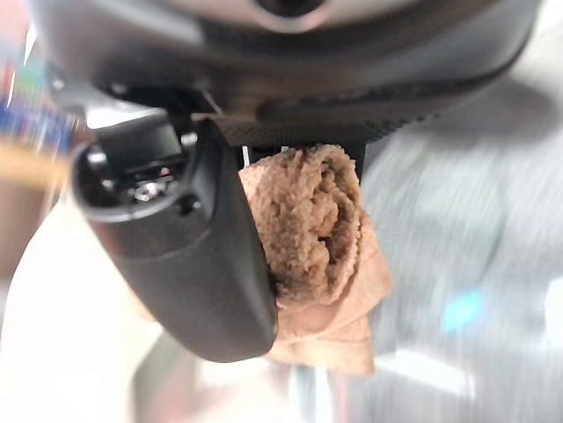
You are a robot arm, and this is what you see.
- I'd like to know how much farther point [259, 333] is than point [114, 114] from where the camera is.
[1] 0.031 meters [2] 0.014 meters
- 1
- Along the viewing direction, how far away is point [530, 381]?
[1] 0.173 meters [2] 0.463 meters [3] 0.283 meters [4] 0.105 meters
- 1
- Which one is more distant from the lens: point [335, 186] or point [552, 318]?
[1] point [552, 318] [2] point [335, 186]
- 1
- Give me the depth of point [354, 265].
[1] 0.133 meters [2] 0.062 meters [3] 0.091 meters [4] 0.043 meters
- 3
